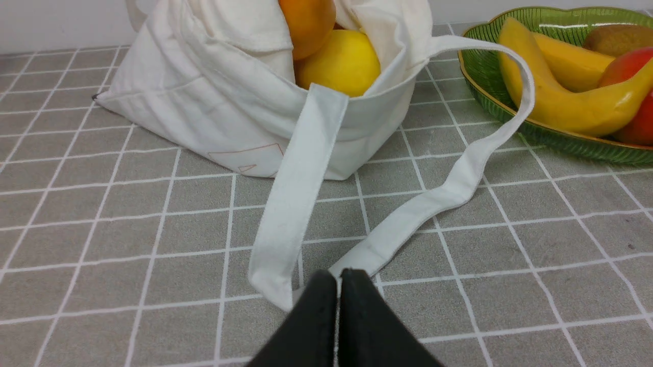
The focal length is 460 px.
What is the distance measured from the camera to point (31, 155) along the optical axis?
15.25 inches

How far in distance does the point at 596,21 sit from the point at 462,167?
0.873 feet

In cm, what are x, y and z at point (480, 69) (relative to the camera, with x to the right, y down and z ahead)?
(14.1, -11.2, 43.0)

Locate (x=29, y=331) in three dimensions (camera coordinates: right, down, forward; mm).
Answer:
(-173, 82, 266)

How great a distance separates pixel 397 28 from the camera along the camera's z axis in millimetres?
340

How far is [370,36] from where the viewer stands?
0.370 m

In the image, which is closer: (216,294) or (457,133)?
(216,294)

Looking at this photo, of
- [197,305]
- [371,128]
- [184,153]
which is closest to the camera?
[197,305]

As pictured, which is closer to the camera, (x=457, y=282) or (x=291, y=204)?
(x=291, y=204)

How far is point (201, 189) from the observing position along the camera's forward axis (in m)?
0.351

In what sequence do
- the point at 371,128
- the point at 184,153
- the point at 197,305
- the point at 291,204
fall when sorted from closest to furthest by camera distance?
the point at 291,204 → the point at 197,305 → the point at 371,128 → the point at 184,153

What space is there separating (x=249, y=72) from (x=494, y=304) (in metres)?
0.206

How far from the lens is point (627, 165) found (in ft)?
1.178

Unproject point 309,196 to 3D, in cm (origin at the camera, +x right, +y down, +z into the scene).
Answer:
(-1.0, 0.4, 23.6)

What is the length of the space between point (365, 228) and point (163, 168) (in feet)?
0.564

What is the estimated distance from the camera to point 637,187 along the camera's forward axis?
1.120 feet

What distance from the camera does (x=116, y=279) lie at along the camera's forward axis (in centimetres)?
29.2

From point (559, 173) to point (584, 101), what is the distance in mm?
58

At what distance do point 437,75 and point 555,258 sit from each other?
0.238 meters

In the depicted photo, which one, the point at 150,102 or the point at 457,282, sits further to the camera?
the point at 150,102

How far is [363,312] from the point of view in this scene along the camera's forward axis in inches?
3.60

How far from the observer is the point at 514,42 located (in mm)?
395

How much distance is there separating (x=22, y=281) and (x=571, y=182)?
38.5 cm
